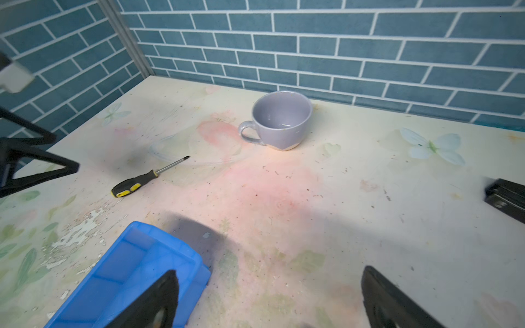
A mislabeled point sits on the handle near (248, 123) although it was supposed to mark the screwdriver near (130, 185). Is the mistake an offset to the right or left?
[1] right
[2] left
1
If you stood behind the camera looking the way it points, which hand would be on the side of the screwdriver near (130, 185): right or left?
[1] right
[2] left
2
